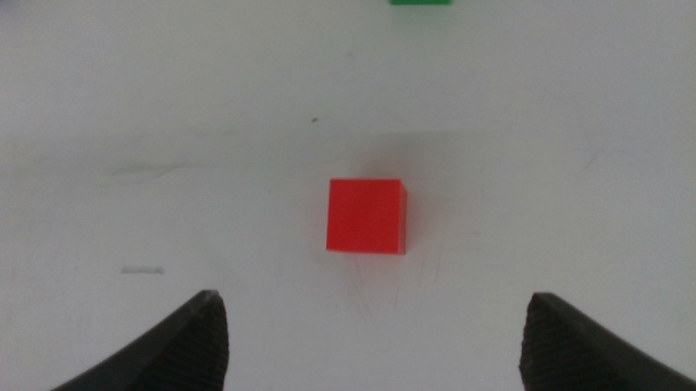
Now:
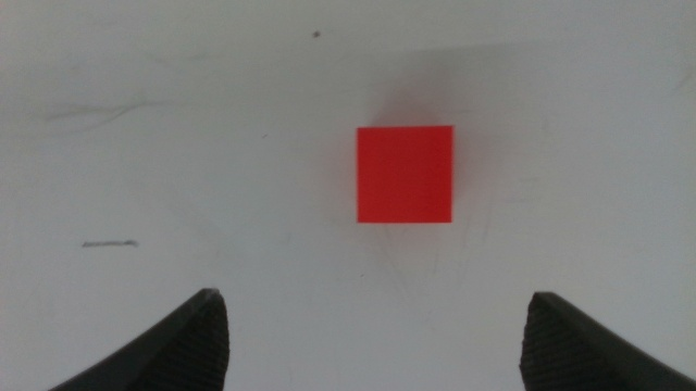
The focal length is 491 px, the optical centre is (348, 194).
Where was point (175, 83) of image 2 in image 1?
[209, 150]
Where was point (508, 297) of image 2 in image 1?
[455, 331]
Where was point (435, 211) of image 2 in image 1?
[385, 243]
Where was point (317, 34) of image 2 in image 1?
[314, 120]
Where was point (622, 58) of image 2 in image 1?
[541, 142]
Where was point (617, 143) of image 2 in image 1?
[540, 207]
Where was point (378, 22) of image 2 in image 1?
[360, 112]
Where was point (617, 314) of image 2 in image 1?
hidden
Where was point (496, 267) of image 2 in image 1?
[445, 305]
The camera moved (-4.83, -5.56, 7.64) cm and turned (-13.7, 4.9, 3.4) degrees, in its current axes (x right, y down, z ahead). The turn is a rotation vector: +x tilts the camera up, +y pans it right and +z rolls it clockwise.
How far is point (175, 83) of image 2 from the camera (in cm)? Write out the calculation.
Same point in image 1: (209, 150)
Lens distortion: small
With the camera's turn undone = (209, 150) rotated by (13.7, -4.9, -3.4) degrees = (148, 34)
Disparity in y = 34 − 83 = -49 px
Pixels from centre = 34 − 194 = -160 px
Depth = (focal length × move down − pixels from centre × move ahead) ÷ disparity = (491 × (-5.56) − (-160) × 7.64) ÷ (-49) = (-2729.96 − (-1222.4)) ÷ (-49) = -1507.56 ÷ (-49) = 30.8 cm
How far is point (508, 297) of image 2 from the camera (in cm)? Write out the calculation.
Same point in image 1: (455, 331)
Lens distortion: small
With the camera's turn undone = (455, 331) rotated by (13.7, -4.9, -3.4) degrees = (413, 204)
Disparity in x = 413 − 508 = -95 px
Pixels from centre = 413 − 348 = 65 px
Depth = (focal length × move right − pixels from centre × move ahead) ÷ disparity = (491 × (-4.83) − 65 × 7.64) ÷ (-95) = (-2371.53 − 496.6) ÷ (-95) = -2868.13 ÷ (-95) = 30.2 cm
